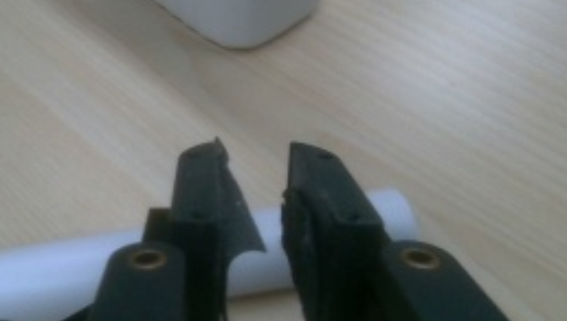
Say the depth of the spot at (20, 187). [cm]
The spot at (20, 187) sits about 16.3 centimetres away.

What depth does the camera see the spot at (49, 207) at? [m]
Its depth is about 0.161 metres.

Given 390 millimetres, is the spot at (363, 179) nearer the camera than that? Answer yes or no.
Yes

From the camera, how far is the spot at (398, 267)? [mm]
72 millimetres, roughly.

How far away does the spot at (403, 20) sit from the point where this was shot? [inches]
It's roughly 9.7 inches from the lens.

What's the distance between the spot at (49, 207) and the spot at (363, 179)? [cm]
I'd say 11.8 centimetres.

